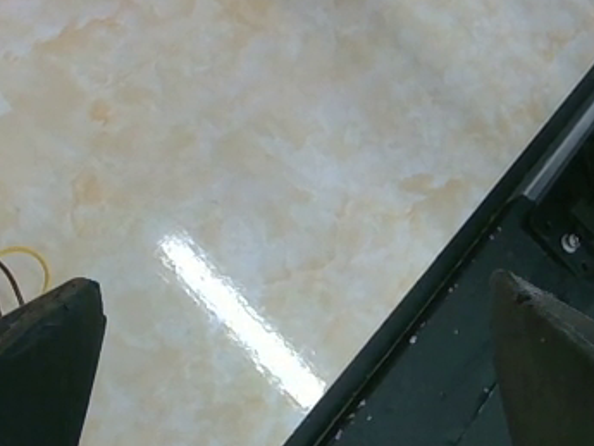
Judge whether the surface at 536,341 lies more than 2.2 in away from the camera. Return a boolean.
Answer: true
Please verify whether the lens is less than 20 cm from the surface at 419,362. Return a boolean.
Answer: false
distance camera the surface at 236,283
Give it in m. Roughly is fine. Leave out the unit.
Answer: 0.39
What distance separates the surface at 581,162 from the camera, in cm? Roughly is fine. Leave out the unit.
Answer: 52
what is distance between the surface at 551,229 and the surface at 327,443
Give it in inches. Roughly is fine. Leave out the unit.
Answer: 9
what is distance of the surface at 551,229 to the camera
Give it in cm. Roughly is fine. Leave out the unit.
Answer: 49
